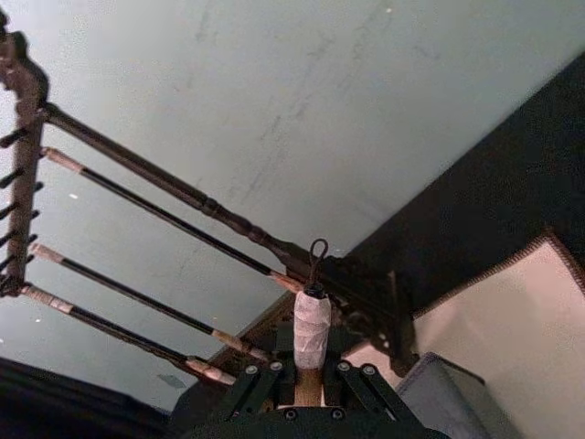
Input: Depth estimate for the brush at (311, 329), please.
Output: 13 cm
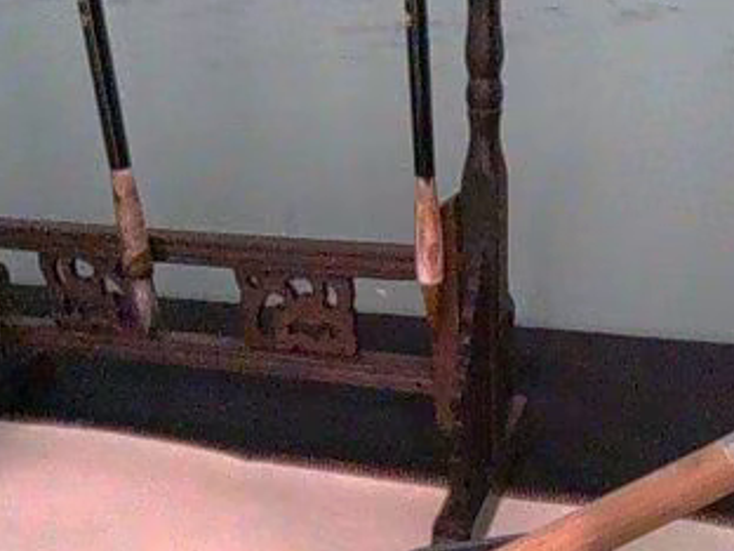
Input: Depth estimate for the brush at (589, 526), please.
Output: 23 cm
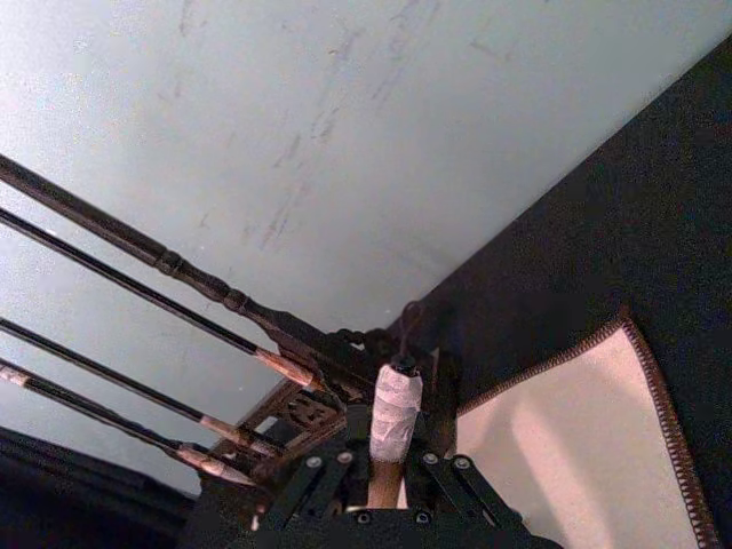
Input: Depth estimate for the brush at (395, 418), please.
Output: 13 cm
